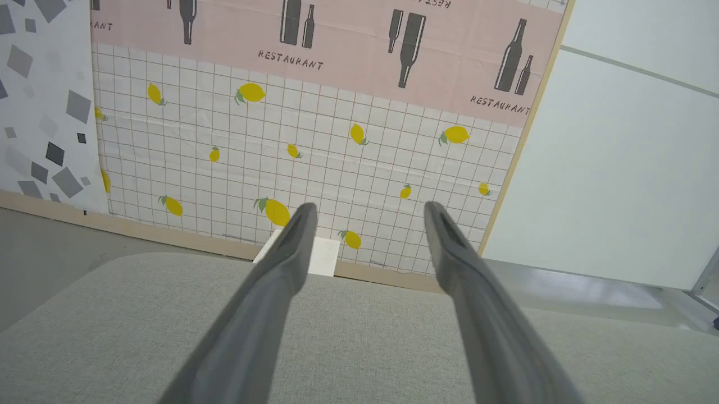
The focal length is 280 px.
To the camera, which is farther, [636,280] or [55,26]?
[636,280]

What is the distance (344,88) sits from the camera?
76.8cm

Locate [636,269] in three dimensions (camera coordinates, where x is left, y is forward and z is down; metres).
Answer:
(-1.211, 1.137, 0.342)

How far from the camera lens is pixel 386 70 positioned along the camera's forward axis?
752 mm

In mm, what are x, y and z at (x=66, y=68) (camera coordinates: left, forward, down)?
(849, 760, -356)

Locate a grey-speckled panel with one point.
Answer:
[45,112]

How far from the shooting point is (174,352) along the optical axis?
25.7 cm

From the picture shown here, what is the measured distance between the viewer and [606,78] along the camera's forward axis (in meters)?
0.908

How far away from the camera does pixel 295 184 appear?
86.8 cm

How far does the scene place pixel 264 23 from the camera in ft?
2.349

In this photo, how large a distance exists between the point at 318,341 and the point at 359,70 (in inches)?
26.47

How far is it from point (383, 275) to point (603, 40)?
1.086 meters

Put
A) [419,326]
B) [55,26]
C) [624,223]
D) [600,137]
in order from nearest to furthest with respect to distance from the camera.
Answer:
[419,326] → [55,26] → [600,137] → [624,223]

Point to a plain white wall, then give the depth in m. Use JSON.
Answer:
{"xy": [628, 169], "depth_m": 1.001}

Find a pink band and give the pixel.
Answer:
[348, 40]

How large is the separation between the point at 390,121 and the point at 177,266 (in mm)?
621

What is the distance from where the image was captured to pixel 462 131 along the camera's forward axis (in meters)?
0.799

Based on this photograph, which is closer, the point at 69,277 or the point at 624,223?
the point at 69,277

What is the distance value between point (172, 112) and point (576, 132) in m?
1.337

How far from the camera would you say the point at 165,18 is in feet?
2.340
